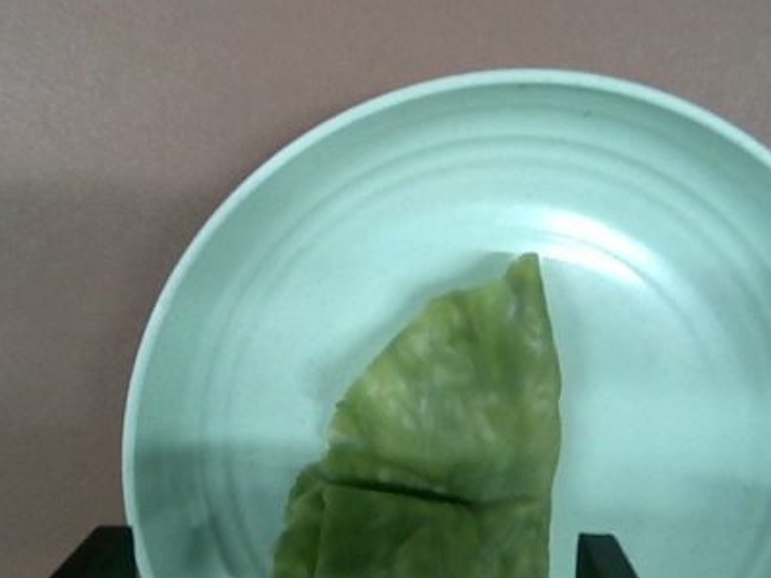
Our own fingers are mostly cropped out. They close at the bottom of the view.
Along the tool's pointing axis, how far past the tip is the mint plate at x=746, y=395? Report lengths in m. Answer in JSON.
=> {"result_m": 0.042}
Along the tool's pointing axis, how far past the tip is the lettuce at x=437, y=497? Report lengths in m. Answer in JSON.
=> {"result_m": 0.034}
